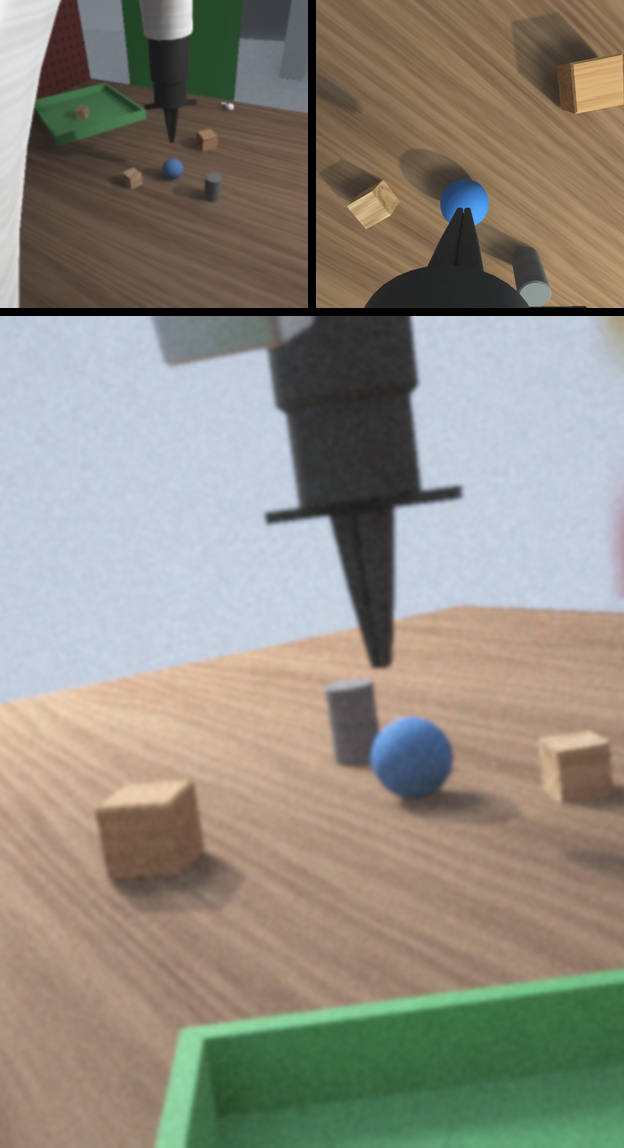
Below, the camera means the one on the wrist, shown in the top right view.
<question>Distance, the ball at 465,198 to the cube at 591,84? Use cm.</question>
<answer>11.9 cm</answer>
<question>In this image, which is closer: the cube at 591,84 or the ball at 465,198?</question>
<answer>the cube</answer>
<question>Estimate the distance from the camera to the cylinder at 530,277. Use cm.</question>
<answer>20.1 cm</answer>
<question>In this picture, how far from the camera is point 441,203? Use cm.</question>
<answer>19.8 cm</answer>
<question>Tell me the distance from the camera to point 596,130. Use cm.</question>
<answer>20.4 cm</answer>
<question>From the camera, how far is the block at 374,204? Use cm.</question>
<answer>20.4 cm</answer>
